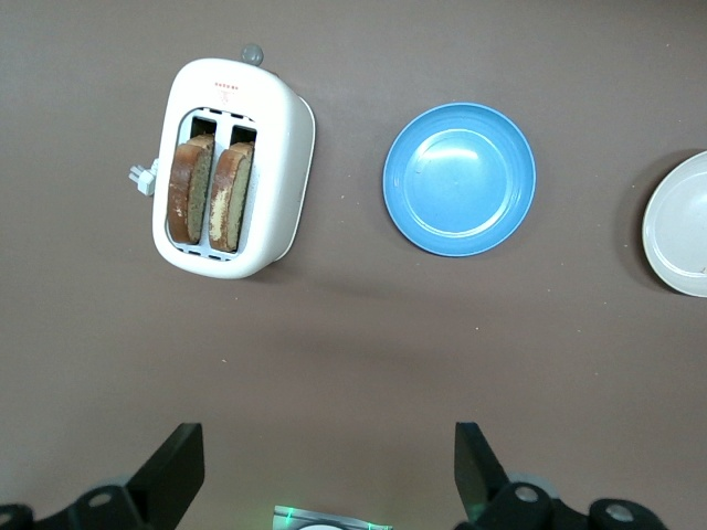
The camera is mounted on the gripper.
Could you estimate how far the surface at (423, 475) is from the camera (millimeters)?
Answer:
670 millimeters.
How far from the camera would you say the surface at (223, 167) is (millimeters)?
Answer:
I'd say 387 millimeters.
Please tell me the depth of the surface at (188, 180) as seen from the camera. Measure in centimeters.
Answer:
Close to 39.1 centimeters.
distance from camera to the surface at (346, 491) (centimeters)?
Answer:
About 68.3 centimeters.
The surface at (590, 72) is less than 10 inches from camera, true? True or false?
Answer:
False
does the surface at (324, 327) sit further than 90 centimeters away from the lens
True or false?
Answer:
False
